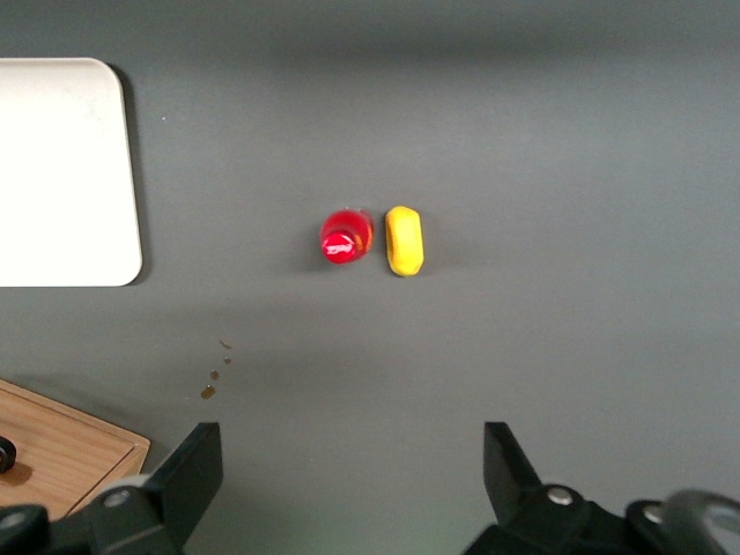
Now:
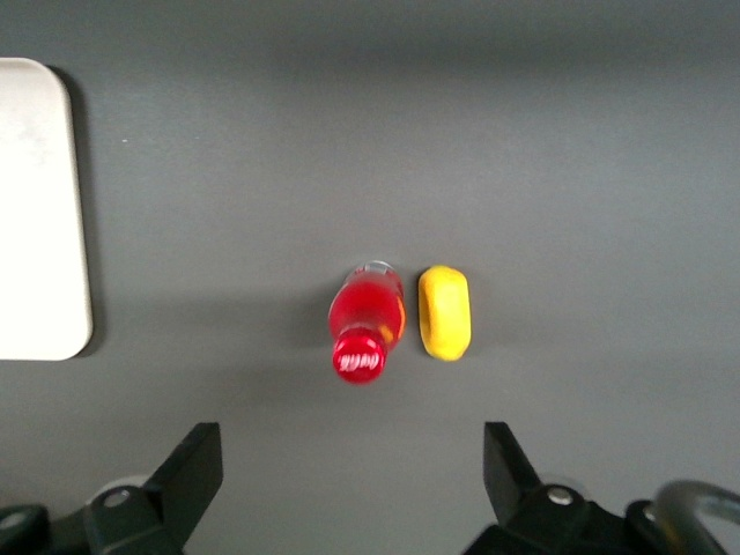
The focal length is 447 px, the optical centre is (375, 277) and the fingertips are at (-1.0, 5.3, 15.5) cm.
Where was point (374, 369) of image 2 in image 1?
[348, 253]
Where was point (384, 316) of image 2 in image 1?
[355, 228]
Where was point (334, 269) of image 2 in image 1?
[323, 212]
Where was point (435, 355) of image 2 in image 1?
[397, 270]
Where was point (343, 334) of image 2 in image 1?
[329, 233]
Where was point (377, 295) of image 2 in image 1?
[352, 218]
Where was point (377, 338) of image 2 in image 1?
[351, 237]
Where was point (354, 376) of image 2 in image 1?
[336, 258]
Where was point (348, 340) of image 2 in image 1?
[332, 236]
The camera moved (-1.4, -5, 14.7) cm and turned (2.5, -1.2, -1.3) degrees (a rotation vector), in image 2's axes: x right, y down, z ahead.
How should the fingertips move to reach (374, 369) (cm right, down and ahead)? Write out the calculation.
Same point in image 1: (348, 253)
Lens distortion: small
With the camera's turn undone = (348, 253) rotated by (-2.5, 1.2, 1.3) degrees = (358, 272)
Shift in y = 272 - 369 = -97 px
Pixels from centre = 272 - 277 = -5 px
Depth = (focal length * move down - pixels from centre * move ahead) / shift = (447 * (-5) - (-5) * 14.7) / (-97) = (-2235 - (-73.5)) / (-97) = -2161.5 / (-97) = 22.3 cm
Right of the camera = (x - centre x) * depth / focal length = (374 - 375) * 22.3 / 447 = 0.0 cm
Down from the camera = (y - centre y) * depth / focal length = (369 - 277) * 22.3 / 447 = 4.6 cm
From the fingertips = (right, down, depth) - fingertips = (0.0, 4.6, 22.3) - (-1.0, 5.3, 15.5) = (1.0, -0.7, 6.8) cm
Between the fingers? no
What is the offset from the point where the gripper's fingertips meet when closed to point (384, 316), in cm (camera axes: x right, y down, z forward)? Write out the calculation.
Same point in image 1: (355, 228)
Lens distortion: small
With the camera's turn undone = (355, 228) rotated by (-2.5, 1.2, 1.3) degrees = (365, 247)
Shift in y = 247 - 316 = -69 px
Pixels from centre = 247 - 277 = -30 px
Depth = (focal length * move down - pixels from centre * move ahead) / shift = (447 * (-5) - (-30) * 14.7) / (-69) = (-2235 - (-441)) / (-69) = -1794 / (-69) = 26.0 cm
Right of the camera = (x - centre x) * depth / focal length = (384 - 375) * 26.0 / 447 = 0.5 cm
Down from the camera = (y - centre y) * depth / focal length = (316 - 277) * 26.0 / 447 = 2.3 cm
From the fingertips = (right, down, depth) - fingertips = (0.5, 2.3, 26.0) - (-1.0, 5.3, 15.5) = (1.5, -3.0, 10.5) cm
Between the fingers? no
